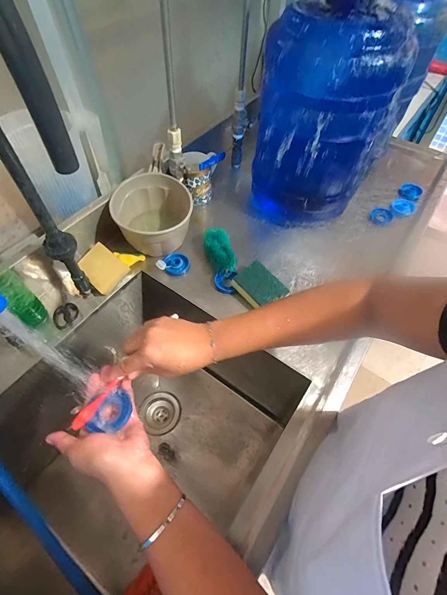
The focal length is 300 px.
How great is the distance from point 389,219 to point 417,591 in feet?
2.504

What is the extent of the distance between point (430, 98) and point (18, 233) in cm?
179.1

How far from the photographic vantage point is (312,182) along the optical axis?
24.79 inches

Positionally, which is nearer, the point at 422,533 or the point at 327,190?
the point at 422,533

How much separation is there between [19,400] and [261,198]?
68.5 centimetres

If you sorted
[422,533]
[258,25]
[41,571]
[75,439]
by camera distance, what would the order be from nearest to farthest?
[422,533] → [75,439] → [41,571] → [258,25]

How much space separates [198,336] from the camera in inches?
15.17

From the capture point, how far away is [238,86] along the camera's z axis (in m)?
0.716

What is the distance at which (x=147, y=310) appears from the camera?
0.722 meters

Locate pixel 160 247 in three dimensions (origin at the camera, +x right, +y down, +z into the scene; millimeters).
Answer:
(-134, -107, 645)

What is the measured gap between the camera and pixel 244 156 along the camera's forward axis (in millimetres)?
843

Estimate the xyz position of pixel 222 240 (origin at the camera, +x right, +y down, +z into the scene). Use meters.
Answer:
(-0.002, -0.128, 0.673)

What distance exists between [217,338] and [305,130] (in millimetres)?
420

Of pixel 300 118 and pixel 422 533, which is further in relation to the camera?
pixel 300 118

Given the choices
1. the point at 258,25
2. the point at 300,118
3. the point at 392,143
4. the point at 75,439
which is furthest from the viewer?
the point at 258,25

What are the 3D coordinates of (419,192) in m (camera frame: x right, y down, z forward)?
(0.535, -0.288, 0.821)

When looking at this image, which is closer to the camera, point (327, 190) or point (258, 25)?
point (327, 190)

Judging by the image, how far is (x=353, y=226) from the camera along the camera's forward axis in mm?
756

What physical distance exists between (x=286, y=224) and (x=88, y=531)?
0.843m

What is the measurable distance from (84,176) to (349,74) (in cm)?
51.0

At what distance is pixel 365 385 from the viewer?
0.754m

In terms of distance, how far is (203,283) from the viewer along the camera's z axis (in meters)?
0.651

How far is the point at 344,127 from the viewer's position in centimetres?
54.4
